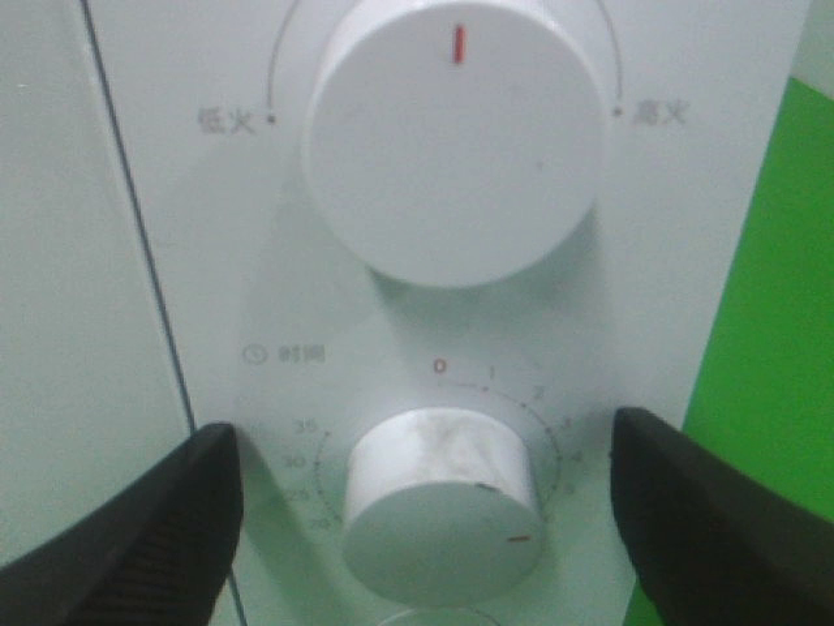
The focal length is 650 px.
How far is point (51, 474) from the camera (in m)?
0.13
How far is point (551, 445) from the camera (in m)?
0.13
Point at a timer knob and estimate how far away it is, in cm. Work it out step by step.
Position in the image: (442, 501)
Endpoints: (344, 507), (538, 507)
Apparent span = 538 − 344 = 194 px
Real span ≈ 3.4 cm
Depth = focal length × real span ÷ apparent span = 650 × 3.4 ÷ 194 = 11.4 cm
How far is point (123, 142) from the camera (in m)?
0.09
